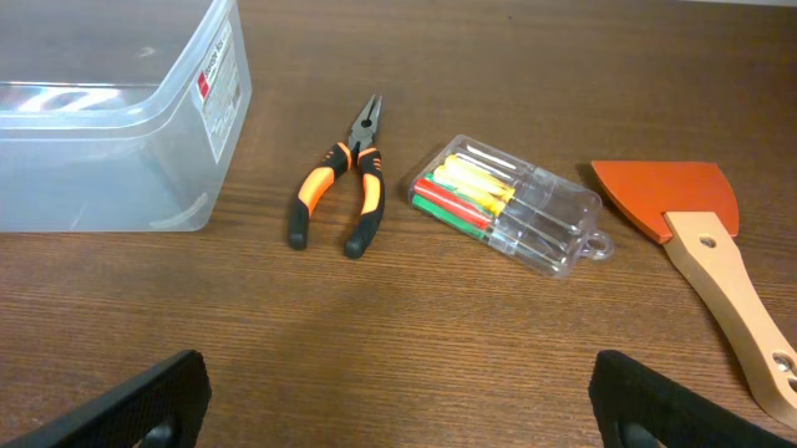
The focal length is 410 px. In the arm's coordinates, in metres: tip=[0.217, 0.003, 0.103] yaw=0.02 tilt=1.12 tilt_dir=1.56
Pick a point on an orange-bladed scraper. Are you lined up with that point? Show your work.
Orange-bladed scraper: at (674, 197)
Going straight down, the gripper lands: below the picture
Gap right in the picture: about 0.202 m
Gap up in the picture: about 0.161 m
Picture right, in the arm's axes = (cos(yaw), sin(yaw)) = (cos(0.02), sin(0.02)) = (1.000, 0.020)
Picture up, in the arm's axes = (-sin(yaw), cos(yaw)) = (-0.020, 1.000)
Move = gap right * picture right + gap up * picture up = 0.202 * (1.000, 0.020) + 0.161 * (-0.020, 1.000) = (0.199, 0.165) m
Target = tip + move = (0.217, 0.003) + (0.199, 0.165) = (0.416, 0.168) m
Length of the move = sqrt(0.199^2 + 0.165^2) = 0.259 m
Lined up (within 0.02 m)? 0.259 >= 0.02, so no
